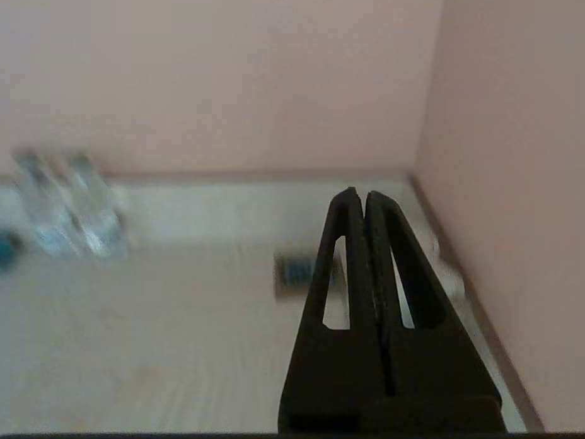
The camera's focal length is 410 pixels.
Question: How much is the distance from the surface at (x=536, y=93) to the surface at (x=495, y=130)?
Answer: 79 mm

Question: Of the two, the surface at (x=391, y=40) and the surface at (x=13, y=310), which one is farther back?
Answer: The surface at (x=13, y=310)

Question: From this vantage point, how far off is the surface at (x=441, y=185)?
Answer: 621 mm

